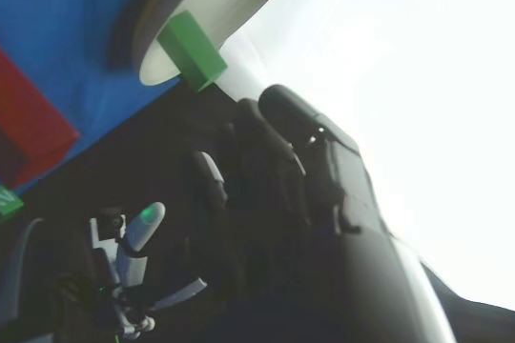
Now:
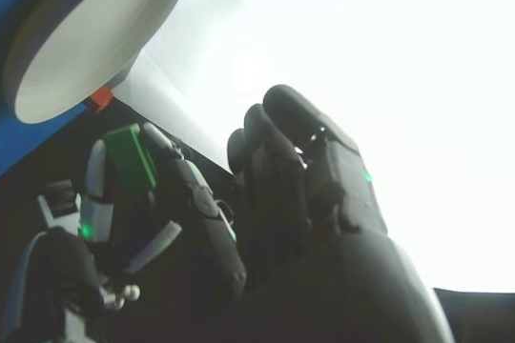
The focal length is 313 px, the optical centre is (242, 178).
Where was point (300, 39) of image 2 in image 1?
[417, 24]
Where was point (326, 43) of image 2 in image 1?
[448, 30]
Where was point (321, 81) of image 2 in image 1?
[432, 73]
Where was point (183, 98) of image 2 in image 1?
[271, 80]
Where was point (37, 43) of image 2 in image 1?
[176, 2]
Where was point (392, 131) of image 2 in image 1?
[507, 137]
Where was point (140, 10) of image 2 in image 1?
out of view
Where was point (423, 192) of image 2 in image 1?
out of view
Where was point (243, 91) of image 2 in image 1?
[338, 77]
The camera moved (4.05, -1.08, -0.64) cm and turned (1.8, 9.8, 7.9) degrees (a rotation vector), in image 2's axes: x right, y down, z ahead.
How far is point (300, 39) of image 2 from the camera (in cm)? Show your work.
Match in image 1: (417, 24)
Lens distortion: small
Without the rotation = (417, 24) rotated by (-1.8, -9.8, -7.9) degrees = (331, 29)
Parallax in x = 331 - 300 = 31 px
Pixels from centre = 331 - 242 = 89 px
Depth = (focal length × move right - pixels from centre × move ahead) / parallax = (313 × 4.05 - 89 × (-0.64)) / 31 = (1267.65 - (-56.96)) / 31 = 1324.61 / 31 = 42.7 cm
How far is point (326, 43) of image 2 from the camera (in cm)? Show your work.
Match in image 1: (448, 30)
Lens distortion: small
Without the rotation = (448, 30) rotated by (-1.8, -9.8, -7.9) degrees = (358, 33)
Parallax in x = 358 - 326 = 32 px
Pixels from centre = 358 - 242 = 116 px
Depth = (focal length × move right - pixels from centre × move ahead) / parallax = (313 × 4.05 - 116 × (-0.64)) / 32 = (1267.65 - (-74.24)) / 32 = 1341.89 / 32 = 41.9 cm
